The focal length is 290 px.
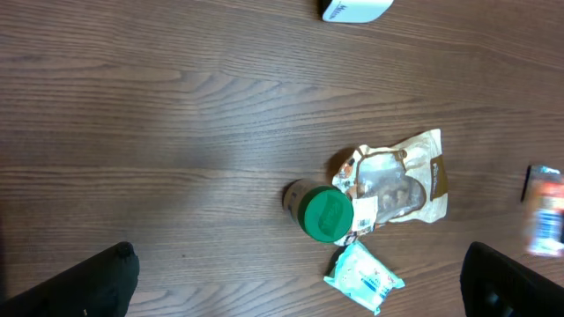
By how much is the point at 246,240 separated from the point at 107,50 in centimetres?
29.3

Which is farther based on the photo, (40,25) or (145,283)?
(145,283)

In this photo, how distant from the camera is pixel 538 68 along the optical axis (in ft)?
1.781

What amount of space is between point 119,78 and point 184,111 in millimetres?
82

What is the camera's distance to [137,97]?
0.344m

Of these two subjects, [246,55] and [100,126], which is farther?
[246,55]

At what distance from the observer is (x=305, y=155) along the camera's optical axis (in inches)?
16.32

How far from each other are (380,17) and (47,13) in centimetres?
42.8

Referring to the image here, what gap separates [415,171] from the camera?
43.9cm

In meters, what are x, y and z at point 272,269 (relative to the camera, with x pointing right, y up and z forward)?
(-0.016, -0.159, 0.414)

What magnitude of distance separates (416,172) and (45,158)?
489mm

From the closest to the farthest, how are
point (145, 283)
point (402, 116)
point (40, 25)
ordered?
point (40, 25) → point (145, 283) → point (402, 116)

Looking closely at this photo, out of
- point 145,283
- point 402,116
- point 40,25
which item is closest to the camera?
point 40,25

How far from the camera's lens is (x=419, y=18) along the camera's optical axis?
17.86 inches

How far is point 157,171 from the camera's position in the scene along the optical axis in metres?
0.357

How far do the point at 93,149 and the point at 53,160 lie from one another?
4.3 cm

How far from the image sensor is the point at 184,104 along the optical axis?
0.360 meters

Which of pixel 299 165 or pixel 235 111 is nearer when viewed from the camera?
pixel 235 111

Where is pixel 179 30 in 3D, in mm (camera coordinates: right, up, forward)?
(-129, 160, 352)

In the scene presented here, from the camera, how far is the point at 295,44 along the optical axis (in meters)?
0.397

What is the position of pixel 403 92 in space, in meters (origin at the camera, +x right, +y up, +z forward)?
(0.191, 0.108, 0.456)

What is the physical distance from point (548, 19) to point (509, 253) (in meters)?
0.454

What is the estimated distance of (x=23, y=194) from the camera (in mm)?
318
